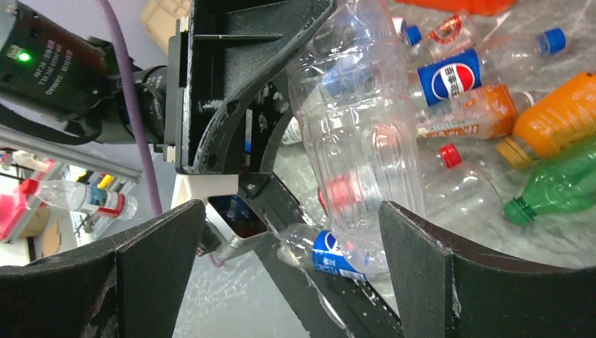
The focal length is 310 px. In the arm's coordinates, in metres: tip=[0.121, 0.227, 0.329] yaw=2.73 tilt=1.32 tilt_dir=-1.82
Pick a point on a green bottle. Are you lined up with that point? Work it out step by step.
Green bottle: at (559, 191)
Going straight down, the gripper lands at: (428, 264)
Offset right in the picture ≈ 0.148 m
Offset up in the picture ≈ 0.060 m
Picture right, in the arm's axes = (cos(yaw), sin(yaw)) = (cos(2.73), sin(2.73)) = (-0.916, 0.400)
Picture up, in the arm's axes = (-sin(yaw), cos(yaw)) = (-0.400, -0.916)
Move = offset right * picture right + offset up * picture up = 0.148 * (-0.916, 0.400) + 0.060 * (-0.400, -0.916) = (-0.160, 0.004) m
Goal = tip + move = (0.121, 0.227) + (-0.160, 0.004) = (-0.039, 0.231) m
Length of the move = sqrt((-0.160)^2 + 0.004^2) = 0.160 m
Lined up (within 0.02 m)? 0.160 >= 0.02, so no
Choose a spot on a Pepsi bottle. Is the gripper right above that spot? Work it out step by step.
Pepsi bottle: at (512, 55)
Going straight down, the gripper lands at: (428, 264)
Offset right in the picture ≈ 0.147 m
Offset up in the picture ≈ 0.242 m
Picture right, in the arm's axes = (cos(yaw), sin(yaw)) = (cos(2.73), sin(2.73)) = (-0.916, 0.400)
Picture up, in the arm's axes = (-sin(yaw), cos(yaw)) = (-0.400, -0.916)
Move = offset right * picture right + offset up * picture up = 0.147 * (-0.916, 0.400) + 0.242 * (-0.400, -0.916) = (-0.231, -0.163) m
Goal = tip + move = (0.121, 0.227) + (-0.231, -0.163) = (-0.110, 0.064) m
Length of the move = sqrt((-0.231)^2 + (-0.163)^2) = 0.283 m
Lined up (within 0.02 m)? 0.283 >= 0.02, so no
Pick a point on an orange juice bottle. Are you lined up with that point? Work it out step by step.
Orange juice bottle: at (557, 122)
Going straight down, the gripper lands at: (428, 264)
Offset right in the picture ≈ 0.163 m
Offset up in the picture ≈ 0.131 m
Picture right, in the arm's axes = (cos(yaw), sin(yaw)) = (cos(2.73), sin(2.73)) = (-0.916, 0.400)
Picture up, in the arm's axes = (-sin(yaw), cos(yaw)) = (-0.400, -0.916)
Move = offset right * picture right + offset up * picture up = 0.163 * (-0.916, 0.400) + 0.131 * (-0.400, -0.916) = (-0.202, -0.055) m
Goal = tip + move = (0.121, 0.227) + (-0.202, -0.055) = (-0.081, 0.172) m
Length of the move = sqrt((-0.202)^2 + (-0.055)^2) = 0.209 m
Lined up (within 0.02 m)? 0.209 >= 0.02, so no
